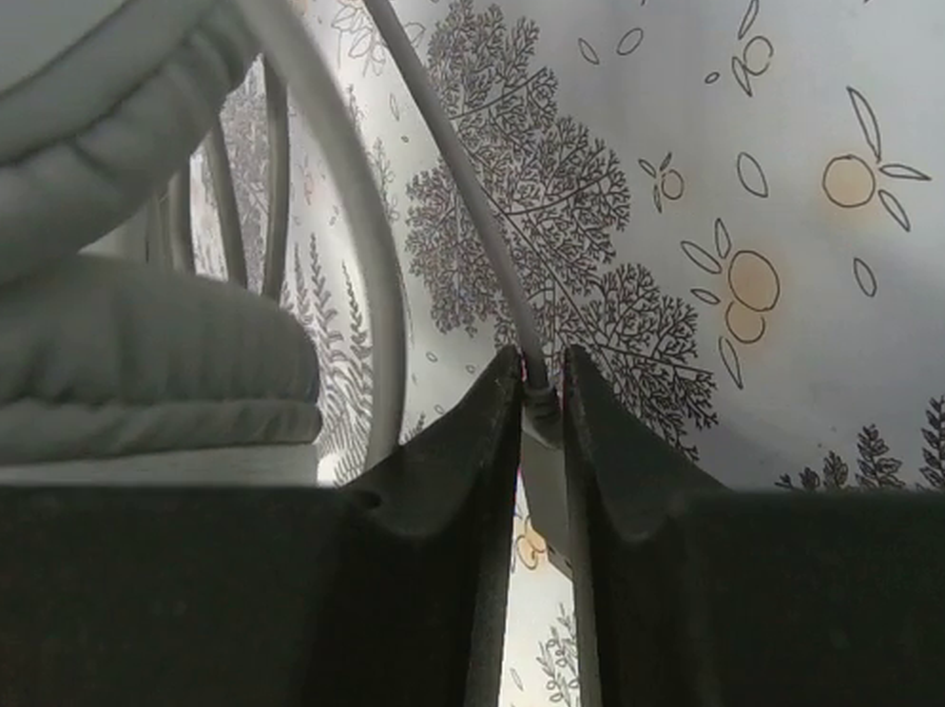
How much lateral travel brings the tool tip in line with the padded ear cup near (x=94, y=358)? Roughly 4.4 centimeters to the left for the padded ear cup near (x=94, y=358).
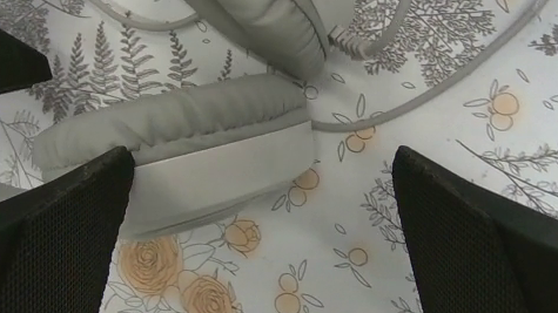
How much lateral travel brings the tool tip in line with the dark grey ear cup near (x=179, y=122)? Roughly 2.7 centimeters to the left for the dark grey ear cup near (x=179, y=122).
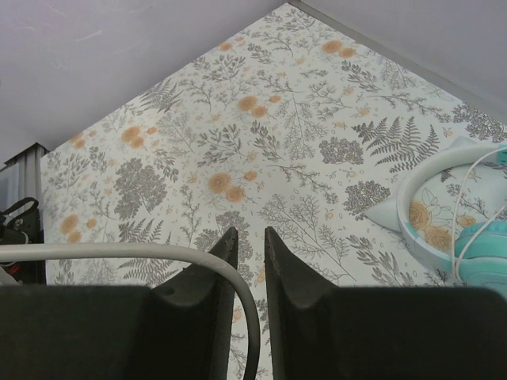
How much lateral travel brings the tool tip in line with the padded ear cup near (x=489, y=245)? Roughly 21.4 centimeters to the right for the padded ear cup near (x=489, y=245).
